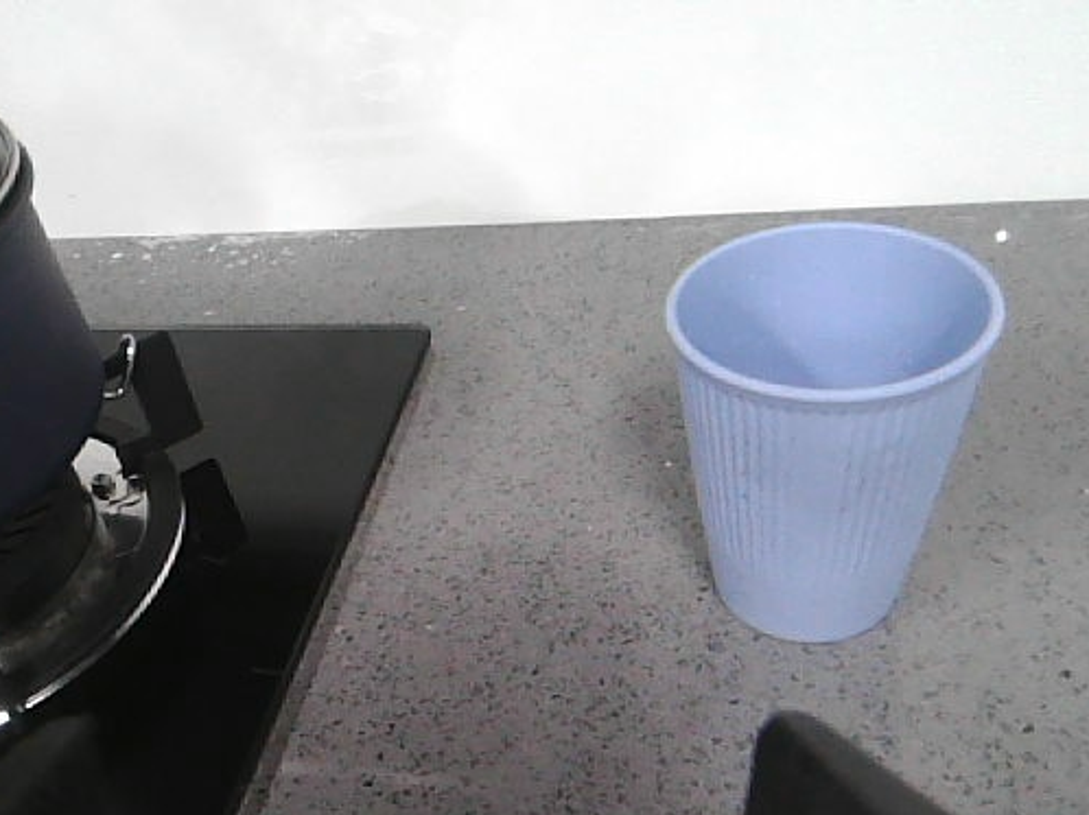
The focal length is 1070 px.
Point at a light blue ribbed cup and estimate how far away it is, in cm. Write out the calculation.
Pixel: (836, 339)
Endpoints: (725, 600), (868, 226)
Span in the image = √((868 - 725)² + (600 - 226)²) = 400 px
Physical span ≈ 11.7 cm
Distance = focal length × physical span / span in the image = 1070 × 11.7 / 400 = 31.3 cm
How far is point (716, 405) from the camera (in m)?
0.269
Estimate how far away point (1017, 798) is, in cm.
28.3
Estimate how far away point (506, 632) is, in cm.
35.5
